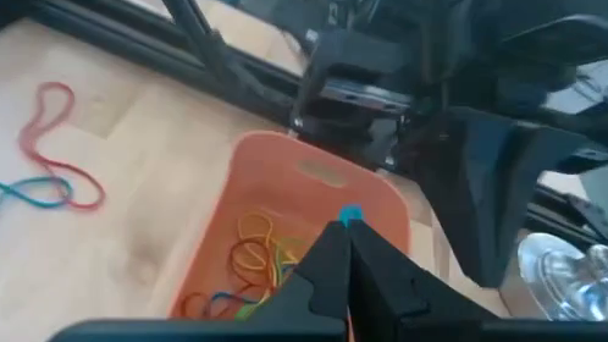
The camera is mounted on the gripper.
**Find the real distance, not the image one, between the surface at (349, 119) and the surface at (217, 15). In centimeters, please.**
39.2

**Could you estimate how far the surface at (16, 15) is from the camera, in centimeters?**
39.5

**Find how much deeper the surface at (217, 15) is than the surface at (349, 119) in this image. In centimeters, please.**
32.1

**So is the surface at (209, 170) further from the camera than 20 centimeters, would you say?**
Yes

